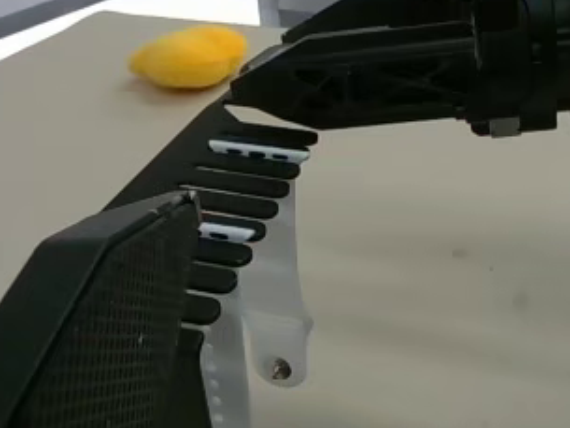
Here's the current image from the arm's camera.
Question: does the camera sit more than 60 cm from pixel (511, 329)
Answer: no

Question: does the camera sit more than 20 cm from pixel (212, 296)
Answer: no

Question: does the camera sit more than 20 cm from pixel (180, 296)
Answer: no

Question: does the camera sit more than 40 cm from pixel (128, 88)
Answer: yes

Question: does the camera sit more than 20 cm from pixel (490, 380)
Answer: yes

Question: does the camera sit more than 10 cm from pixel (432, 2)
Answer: yes

